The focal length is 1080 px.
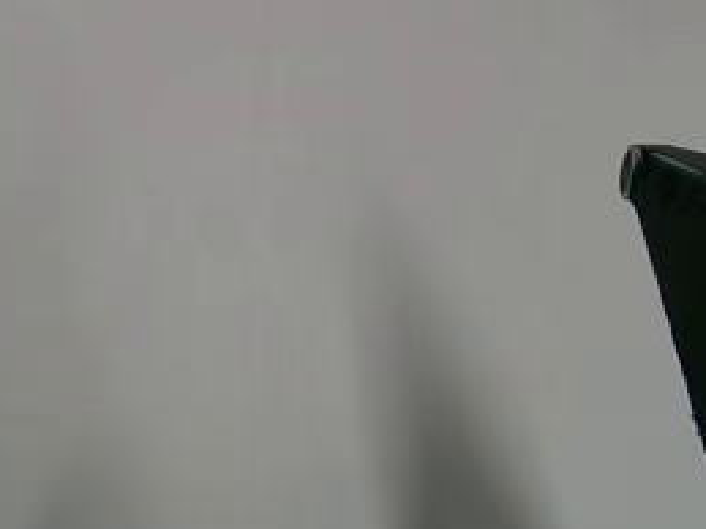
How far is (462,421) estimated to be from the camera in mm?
139

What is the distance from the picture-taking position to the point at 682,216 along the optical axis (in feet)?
0.321

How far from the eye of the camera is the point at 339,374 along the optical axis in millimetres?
141

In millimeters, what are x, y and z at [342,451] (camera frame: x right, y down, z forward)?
(-2, 22, 134)

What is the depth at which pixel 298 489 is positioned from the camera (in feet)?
0.427

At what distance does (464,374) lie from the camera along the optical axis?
14.3 cm

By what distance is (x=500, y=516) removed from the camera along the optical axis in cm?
13.1

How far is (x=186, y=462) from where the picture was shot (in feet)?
0.424

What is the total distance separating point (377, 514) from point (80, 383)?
38 mm

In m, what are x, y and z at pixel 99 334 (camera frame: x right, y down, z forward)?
(-0.032, 0.009, 0.136)

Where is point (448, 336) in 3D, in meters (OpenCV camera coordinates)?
(0.012, 0.009, 0.147)

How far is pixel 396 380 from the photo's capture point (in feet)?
0.466

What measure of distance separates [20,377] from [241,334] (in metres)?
0.029

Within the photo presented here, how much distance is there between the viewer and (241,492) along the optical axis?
5.06 inches
